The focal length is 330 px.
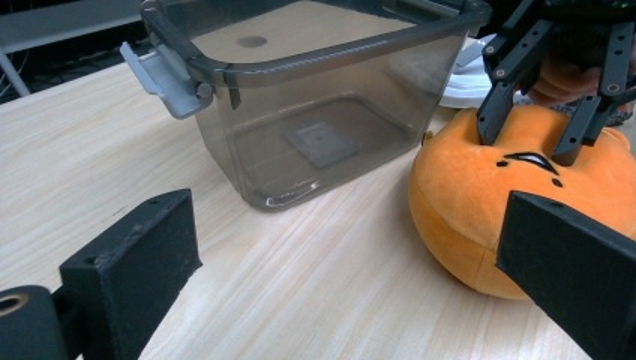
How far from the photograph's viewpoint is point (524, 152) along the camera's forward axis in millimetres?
182

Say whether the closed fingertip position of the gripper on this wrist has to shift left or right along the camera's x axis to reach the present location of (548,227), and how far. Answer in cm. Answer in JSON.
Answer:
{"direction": "right", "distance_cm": 4.2}

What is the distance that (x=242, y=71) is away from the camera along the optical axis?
0.16m

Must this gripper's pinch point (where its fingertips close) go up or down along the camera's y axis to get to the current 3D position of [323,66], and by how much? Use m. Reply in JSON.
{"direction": "up", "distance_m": 0.068}

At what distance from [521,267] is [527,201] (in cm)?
1.7

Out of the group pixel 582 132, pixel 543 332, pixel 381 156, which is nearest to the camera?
pixel 582 132

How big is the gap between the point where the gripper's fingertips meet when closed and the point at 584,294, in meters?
0.07

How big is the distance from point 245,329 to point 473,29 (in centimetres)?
25.7

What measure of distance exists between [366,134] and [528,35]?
122mm

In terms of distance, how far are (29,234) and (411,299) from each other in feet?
0.92

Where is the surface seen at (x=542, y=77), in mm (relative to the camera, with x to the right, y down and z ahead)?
(164, -74, 233)

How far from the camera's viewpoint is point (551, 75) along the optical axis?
0.742 ft

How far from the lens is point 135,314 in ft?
0.20

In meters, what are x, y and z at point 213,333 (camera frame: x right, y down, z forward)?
(-0.060, 0.091, 0.190)

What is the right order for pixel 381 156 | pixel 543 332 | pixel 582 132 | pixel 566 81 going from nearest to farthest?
1. pixel 582 132
2. pixel 543 332
3. pixel 566 81
4. pixel 381 156

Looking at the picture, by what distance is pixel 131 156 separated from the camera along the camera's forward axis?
12.08 inches

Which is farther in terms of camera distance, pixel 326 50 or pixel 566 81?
pixel 566 81

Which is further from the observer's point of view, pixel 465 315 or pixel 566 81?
pixel 566 81

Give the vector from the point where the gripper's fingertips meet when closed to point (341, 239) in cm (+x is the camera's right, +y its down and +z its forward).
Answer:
(0.8, 3.8, 12.9)

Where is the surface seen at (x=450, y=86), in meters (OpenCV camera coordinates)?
(0.150, -0.104, 0.361)

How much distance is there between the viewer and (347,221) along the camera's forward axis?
0.25 metres

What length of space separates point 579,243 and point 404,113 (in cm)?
21.6

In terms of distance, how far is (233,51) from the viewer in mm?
299

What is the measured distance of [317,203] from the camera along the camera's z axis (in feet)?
0.88

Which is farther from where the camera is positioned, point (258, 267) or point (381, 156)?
point (381, 156)

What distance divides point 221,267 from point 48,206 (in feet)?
0.53

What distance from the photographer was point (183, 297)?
0.675 ft
